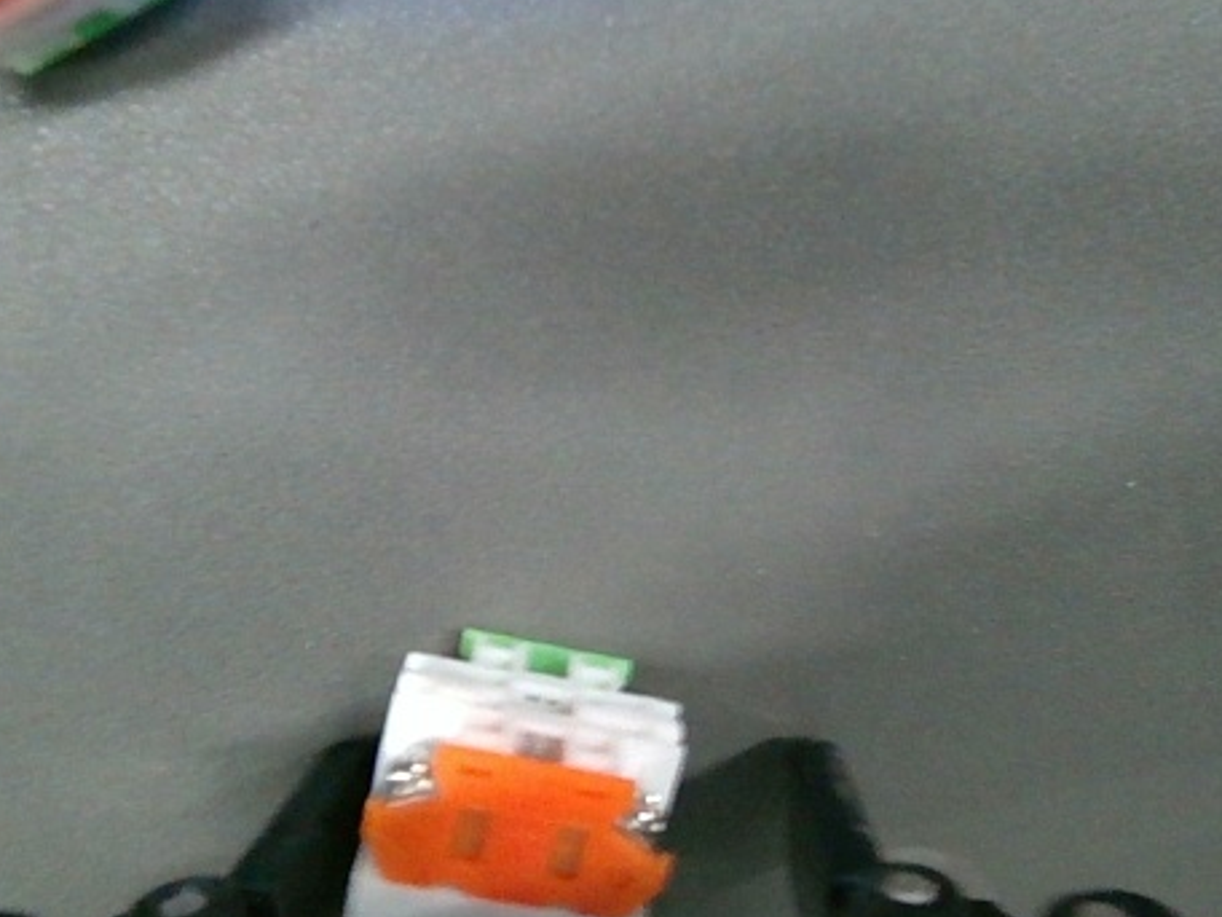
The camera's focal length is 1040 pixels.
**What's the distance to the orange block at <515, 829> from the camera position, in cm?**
12.3 cm

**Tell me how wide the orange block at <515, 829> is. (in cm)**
1.8 cm

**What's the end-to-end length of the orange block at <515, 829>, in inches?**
1.4 in

